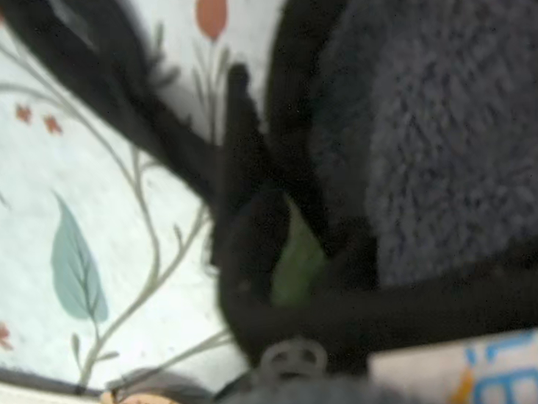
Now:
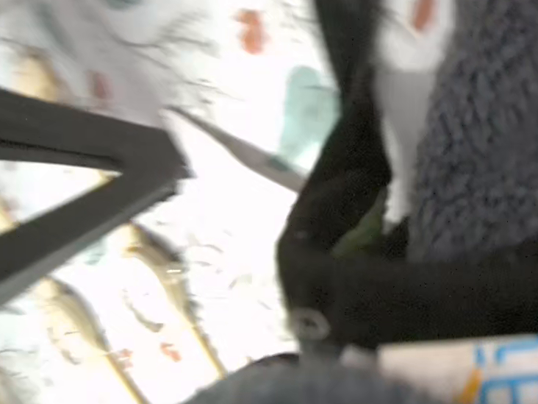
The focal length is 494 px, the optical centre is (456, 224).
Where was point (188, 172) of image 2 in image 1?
out of view
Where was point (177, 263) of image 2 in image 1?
out of view
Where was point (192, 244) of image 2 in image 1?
out of view
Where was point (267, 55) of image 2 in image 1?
out of view
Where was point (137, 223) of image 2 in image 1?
out of view
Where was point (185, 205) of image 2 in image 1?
out of view
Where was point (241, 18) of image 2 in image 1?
out of view
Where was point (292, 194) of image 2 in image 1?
out of view
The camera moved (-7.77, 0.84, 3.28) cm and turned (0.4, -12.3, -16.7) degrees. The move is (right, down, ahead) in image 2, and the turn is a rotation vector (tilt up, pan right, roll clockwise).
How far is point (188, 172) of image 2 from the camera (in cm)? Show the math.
In image 1: out of view, so can't triangulate
Depth by eye ≈ 16.0 cm
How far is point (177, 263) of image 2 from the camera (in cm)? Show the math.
In image 1: out of view, so can't triangulate
Depth by eye ≈ 17.7 cm
